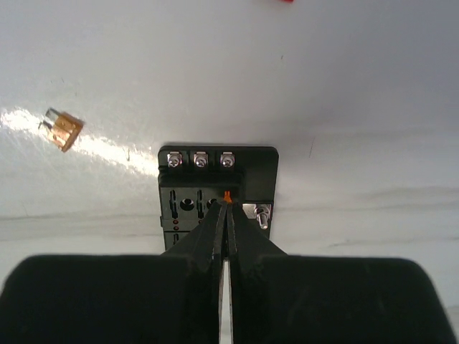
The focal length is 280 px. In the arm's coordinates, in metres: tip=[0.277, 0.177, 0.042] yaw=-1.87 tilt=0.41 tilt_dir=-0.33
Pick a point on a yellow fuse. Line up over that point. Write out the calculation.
Yellow fuse: at (62, 127)
Going straight down, the gripper lands at: (221, 195)
Gap right in the picture ≈ -0.087 m
Gap up in the picture ≈ 0.037 m
Picture right, in the arm's axes = (cos(yaw), sin(yaw)) = (cos(-1.87), sin(-1.87)) = (-0.295, -0.956)
Picture up, in the arm's axes = (-sin(yaw), cos(yaw)) = (0.956, -0.295)
Move = gap right · picture right + gap up · picture up = -0.087 · (-0.295, -0.956) + 0.037 · (0.956, -0.295) = (0.061, 0.072) m
Target = tip + move = (0.277, 0.177) + (0.061, 0.072) = (0.338, 0.249) m
Length of the move = √(0.061² + 0.072²) = 0.094 m
Lined up before moving (within 0.02 m)? 0.094 ≥ 0.02, so no
